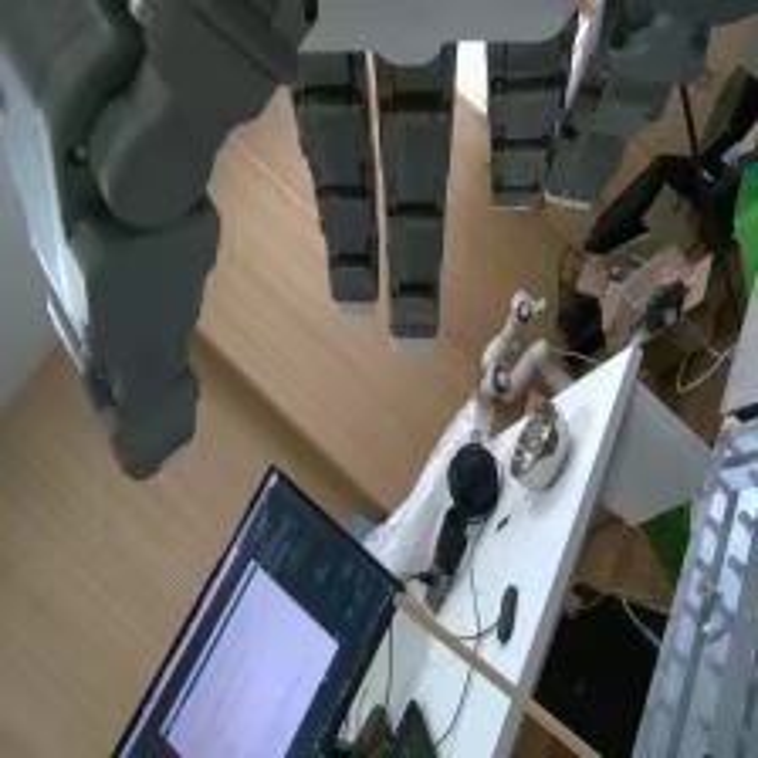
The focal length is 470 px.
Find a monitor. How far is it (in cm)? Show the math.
Position in the image: (255, 634)
Edges: (190, 610), (350, 698)
Size in pixels = sqrt((350 - 190)^2 + (698 - 610)^2) = 183 px
Physical size: about 33.1 cm
Distance = focal length * physical size / size in pixels = 470 * 33.1 / 183 = 85.0 cm
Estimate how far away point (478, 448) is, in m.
0.95
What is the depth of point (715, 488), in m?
0.33
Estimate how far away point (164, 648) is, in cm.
232.6
